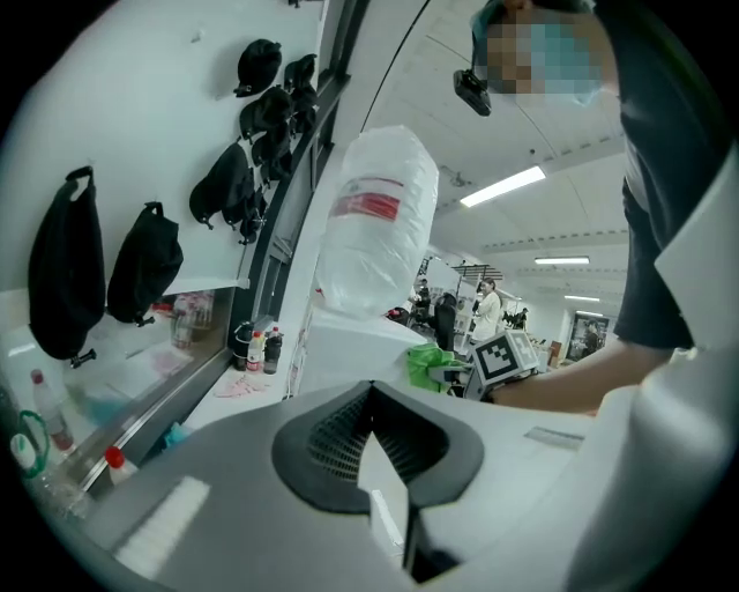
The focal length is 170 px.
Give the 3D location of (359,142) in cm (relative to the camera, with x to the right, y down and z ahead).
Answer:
(-2.8, -39.0, 35.8)

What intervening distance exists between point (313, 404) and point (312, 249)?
6.274 ft

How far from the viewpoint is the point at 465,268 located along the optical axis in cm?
446.7

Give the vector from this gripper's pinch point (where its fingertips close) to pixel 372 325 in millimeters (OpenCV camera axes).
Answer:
(-4, 10, 262)

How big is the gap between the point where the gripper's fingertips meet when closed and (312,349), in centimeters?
21.6

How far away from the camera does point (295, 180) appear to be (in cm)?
86.9

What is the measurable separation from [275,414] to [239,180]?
60.9 centimetres

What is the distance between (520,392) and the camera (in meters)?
0.184

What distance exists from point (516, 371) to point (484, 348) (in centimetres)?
5.8

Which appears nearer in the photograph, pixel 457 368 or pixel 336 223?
pixel 457 368

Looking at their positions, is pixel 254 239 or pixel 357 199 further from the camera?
pixel 254 239

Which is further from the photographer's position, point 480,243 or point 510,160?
point 480,243

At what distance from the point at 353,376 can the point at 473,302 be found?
3.973 m

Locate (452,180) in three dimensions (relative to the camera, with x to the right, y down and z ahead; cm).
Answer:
(100.5, -142.5, 180.8)

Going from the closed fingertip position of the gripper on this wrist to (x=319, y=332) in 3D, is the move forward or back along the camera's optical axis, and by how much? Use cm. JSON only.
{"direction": "forward", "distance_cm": 18.3}

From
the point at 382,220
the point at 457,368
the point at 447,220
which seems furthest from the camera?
the point at 447,220

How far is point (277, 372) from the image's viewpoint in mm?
824

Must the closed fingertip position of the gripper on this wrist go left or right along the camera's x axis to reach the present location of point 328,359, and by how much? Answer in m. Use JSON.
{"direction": "left", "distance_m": 0.084}

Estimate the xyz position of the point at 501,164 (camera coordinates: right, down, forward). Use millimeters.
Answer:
(1644, -1651, 1564)

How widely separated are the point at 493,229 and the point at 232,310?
4.303 metres

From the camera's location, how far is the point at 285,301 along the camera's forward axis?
1755 millimetres

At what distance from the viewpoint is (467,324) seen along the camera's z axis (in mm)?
3503

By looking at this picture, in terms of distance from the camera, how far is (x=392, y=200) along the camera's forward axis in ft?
1.114

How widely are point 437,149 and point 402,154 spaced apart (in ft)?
7.236

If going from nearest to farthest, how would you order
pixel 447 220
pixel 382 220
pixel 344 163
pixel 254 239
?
pixel 382 220 → pixel 344 163 → pixel 254 239 → pixel 447 220

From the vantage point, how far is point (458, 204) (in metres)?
2.658

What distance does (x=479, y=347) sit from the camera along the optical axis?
0.235 metres
